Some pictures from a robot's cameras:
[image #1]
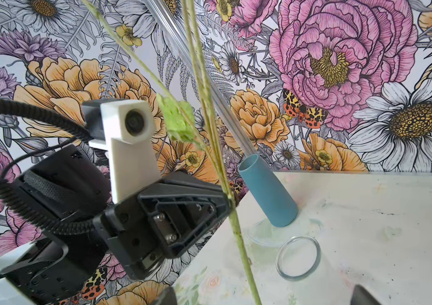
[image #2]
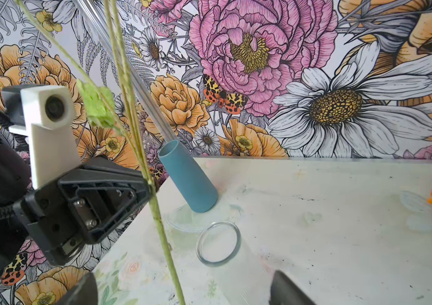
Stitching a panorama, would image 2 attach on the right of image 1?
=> yes
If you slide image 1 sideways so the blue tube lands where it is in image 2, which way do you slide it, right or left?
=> left
